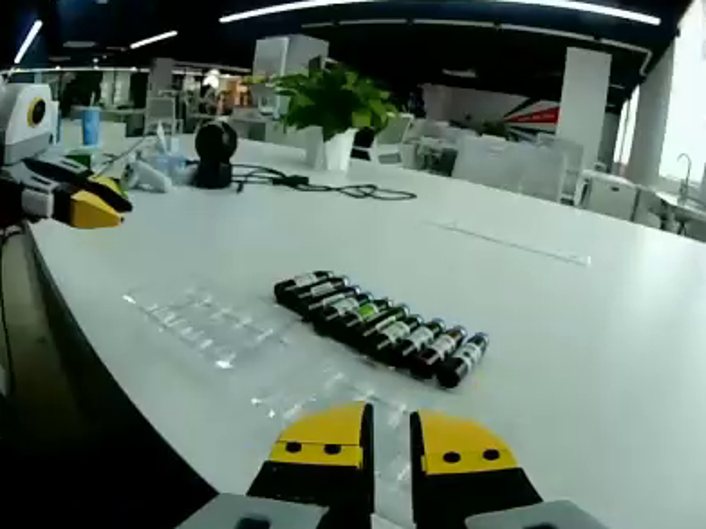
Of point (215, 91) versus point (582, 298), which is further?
point (215, 91)

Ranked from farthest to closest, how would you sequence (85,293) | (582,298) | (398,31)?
(398,31) > (582,298) > (85,293)

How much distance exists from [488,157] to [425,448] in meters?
1.623

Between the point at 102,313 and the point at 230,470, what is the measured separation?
20.7 cm

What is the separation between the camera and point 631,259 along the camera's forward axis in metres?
0.585

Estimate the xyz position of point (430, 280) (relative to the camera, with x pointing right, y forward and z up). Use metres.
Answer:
(0.091, 0.442, -0.020)

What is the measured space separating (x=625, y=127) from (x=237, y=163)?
569.1 cm

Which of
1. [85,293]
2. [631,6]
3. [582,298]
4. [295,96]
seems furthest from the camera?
[631,6]

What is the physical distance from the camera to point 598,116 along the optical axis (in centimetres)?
411.6

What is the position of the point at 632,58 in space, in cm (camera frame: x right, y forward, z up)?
(393.6, 375.0, 289.1)

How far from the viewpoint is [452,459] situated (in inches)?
3.20

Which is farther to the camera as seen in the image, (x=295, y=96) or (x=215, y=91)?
(x=215, y=91)

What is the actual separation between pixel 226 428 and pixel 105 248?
1.117ft

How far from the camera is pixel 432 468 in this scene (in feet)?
0.251

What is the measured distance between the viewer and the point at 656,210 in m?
1.898

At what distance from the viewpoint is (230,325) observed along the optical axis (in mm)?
315

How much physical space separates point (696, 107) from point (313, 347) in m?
3.609

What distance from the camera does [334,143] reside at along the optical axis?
1.096 metres

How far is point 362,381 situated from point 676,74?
14.826ft

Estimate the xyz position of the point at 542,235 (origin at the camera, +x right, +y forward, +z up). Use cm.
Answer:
(36.7, 67.6, 5.1)

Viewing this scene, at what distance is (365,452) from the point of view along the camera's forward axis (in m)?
0.085

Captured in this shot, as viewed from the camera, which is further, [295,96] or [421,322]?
[295,96]

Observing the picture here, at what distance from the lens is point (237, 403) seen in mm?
231
